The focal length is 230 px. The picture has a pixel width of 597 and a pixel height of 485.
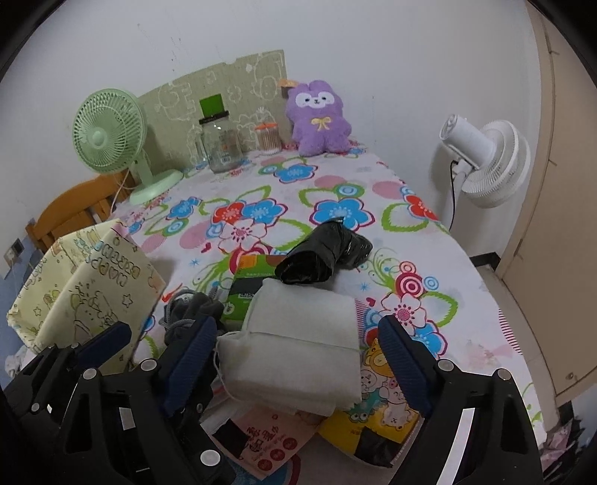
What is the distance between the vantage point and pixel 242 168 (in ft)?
1.643

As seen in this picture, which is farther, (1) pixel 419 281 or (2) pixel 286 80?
(2) pixel 286 80

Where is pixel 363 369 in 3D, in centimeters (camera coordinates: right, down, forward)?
(4.1, 6.8, 12.3)

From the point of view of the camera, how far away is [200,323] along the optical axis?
9.8 cm

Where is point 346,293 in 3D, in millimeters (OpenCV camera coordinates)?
(44, 33, 197)

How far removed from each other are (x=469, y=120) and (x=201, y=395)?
933 millimetres

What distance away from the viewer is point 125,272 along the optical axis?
0.178 meters

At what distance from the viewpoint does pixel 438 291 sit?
0.179 m

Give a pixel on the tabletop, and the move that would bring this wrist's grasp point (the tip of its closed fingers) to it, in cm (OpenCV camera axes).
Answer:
[336,175], offset (6.9, -17.8, 25.5)

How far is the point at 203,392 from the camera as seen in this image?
85 mm

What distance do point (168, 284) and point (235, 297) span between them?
121 mm

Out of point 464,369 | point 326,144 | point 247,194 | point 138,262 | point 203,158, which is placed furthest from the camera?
point 203,158

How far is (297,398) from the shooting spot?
9.6cm

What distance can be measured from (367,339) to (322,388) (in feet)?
0.247

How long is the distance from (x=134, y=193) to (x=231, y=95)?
38.1 centimetres

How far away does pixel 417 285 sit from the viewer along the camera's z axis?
0.617 ft

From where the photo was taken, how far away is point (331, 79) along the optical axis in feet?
1.572

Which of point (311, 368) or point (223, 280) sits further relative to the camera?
point (223, 280)

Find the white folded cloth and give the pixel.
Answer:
(302, 336)
